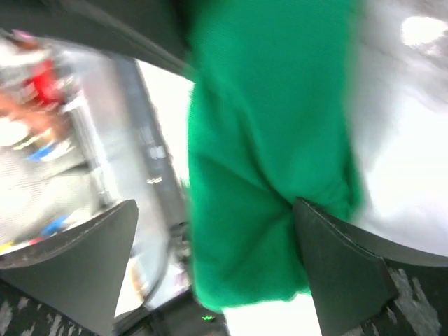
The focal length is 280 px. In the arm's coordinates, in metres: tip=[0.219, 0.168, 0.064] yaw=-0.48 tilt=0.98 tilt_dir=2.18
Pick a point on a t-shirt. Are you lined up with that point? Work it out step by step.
T-shirt: pixel (266, 140)
Spot straight below the gripper: (284, 176)
Error right in the image ≈ 0.028 m (measured parallel to the ground, though from here the point appears left of the landing spot)
Error up in the image ≈ 0.044 m
Image right, in the arm's axes = (cos(yaw), sin(yaw)) = (cos(-0.48), sin(-0.48)) = (0.887, -0.462)
Image up, in the arm's axes = (-sin(yaw), cos(yaw)) = (0.462, 0.887)
Move = error right × image right + error up × image up = 0.028 × (0.887, -0.462) + 0.044 × (0.462, 0.887) = (0.045, 0.026) m
Target = tip + move = (0.219, 0.168) + (0.045, 0.026) = (0.264, 0.194) m
Distance to move = √(0.045² + 0.026²) = 0.052 m
Lined up (within 0.02 m)? 0.052 ≥ 0.02, so no
